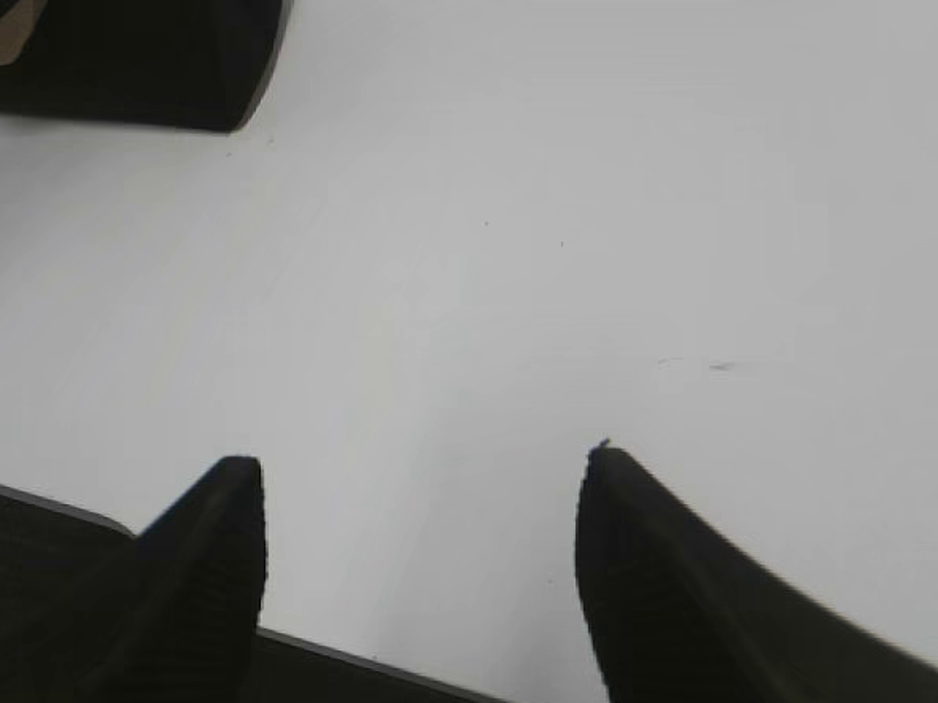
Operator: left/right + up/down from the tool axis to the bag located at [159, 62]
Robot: Just 9.5 centimetres to the left and 5.0 centimetres up.
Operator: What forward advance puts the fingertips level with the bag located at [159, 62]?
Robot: Roughly 21.7 centimetres.
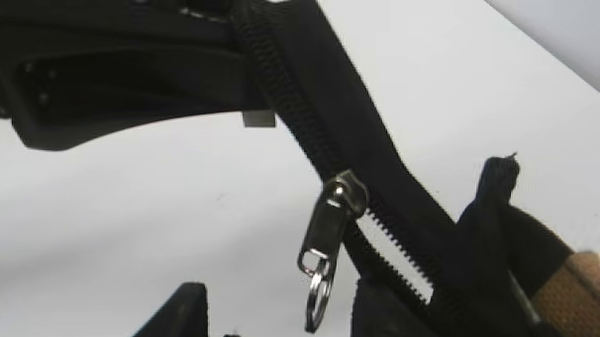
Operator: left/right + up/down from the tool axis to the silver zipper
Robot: Just 1.5 centimetres to the right and 3.1 centimetres up.
